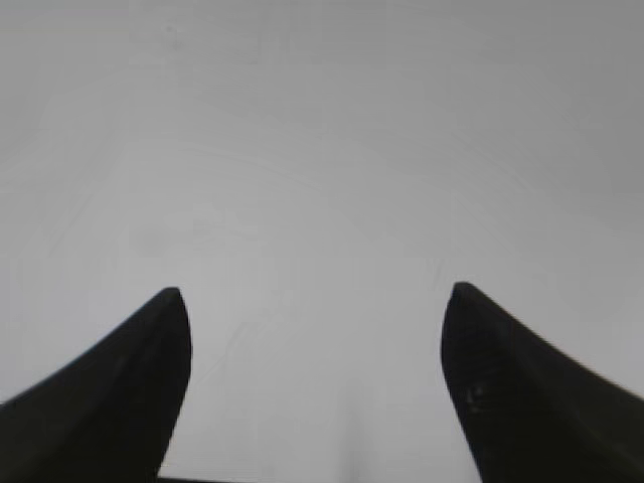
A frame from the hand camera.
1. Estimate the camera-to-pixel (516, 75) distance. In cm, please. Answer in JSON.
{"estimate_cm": 36.2}
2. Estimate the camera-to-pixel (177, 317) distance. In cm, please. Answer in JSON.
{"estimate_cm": 11.0}
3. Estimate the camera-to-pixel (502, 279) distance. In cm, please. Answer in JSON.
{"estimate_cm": 31.0}
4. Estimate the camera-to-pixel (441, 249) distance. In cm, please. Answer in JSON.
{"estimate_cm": 31.6}
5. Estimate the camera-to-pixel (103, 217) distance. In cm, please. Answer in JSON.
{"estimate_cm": 31.8}
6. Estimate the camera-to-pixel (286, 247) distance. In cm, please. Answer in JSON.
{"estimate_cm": 31.5}
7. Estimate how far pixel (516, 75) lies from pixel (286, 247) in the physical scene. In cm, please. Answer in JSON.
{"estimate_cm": 21.0}
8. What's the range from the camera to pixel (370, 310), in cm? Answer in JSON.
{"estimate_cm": 30.2}
